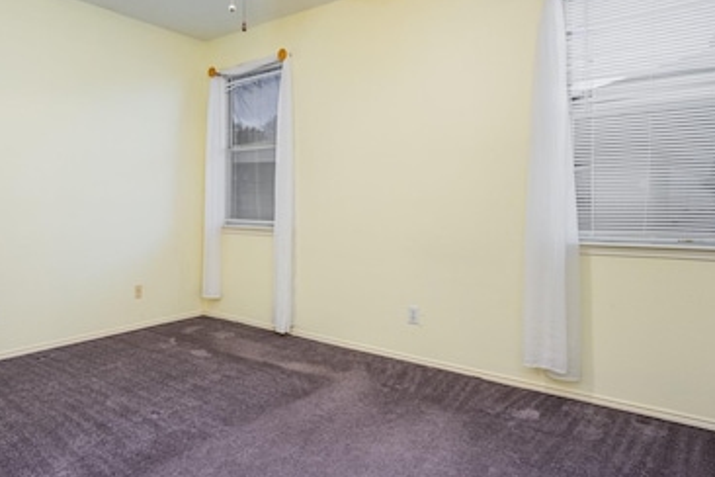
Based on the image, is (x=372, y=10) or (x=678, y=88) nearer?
(x=678, y=88)

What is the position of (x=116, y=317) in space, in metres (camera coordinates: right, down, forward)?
(-1.95, 0.63, 3.71)

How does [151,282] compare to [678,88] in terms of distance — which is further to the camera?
[151,282]

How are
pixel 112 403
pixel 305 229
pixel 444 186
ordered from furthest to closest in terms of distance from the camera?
1. pixel 305 229
2. pixel 444 186
3. pixel 112 403

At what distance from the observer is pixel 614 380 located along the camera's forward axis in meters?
2.77

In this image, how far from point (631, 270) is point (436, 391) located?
1177 mm

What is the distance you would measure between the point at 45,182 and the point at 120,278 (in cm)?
95

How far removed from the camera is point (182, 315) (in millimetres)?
4259

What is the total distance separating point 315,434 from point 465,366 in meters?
1.22

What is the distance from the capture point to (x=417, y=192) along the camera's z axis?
3.27 meters

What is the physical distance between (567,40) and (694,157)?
2.77ft

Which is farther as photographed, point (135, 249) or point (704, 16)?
point (135, 249)

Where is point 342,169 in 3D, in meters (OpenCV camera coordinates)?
(-0.14, -0.52, 3.57)

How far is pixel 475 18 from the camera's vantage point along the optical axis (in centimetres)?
300

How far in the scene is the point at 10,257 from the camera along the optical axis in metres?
3.02

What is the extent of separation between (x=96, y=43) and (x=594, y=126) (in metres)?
3.42

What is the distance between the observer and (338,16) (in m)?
3.52

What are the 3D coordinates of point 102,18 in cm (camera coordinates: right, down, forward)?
(-199, -171, 343)

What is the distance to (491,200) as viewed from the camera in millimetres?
3015

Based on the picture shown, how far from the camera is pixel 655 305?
2653 mm

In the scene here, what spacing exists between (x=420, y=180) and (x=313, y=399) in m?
1.51

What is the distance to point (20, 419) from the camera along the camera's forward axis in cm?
222

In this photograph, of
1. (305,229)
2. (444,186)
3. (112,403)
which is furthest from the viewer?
(305,229)
